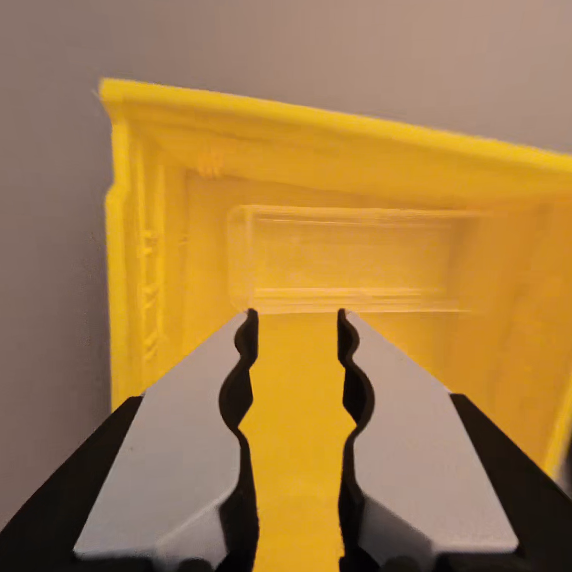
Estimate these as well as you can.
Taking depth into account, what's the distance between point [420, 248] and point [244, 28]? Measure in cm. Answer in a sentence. That's roughly 15.7 centimeters.
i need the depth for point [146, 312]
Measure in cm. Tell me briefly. Close to 17.8 centimeters.
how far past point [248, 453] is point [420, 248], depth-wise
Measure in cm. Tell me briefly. by 18.8 centimeters
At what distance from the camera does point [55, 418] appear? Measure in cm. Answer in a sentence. I'd estimate 25.8 centimeters.
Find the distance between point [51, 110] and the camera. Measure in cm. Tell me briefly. Close to 23.7 centimeters.
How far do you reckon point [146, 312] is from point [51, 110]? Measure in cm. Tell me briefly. Just about 13.3 centimeters.
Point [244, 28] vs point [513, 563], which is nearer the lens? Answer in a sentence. Point [513, 563] is nearer.
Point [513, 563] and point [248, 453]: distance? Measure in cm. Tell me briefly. 4.9 centimeters
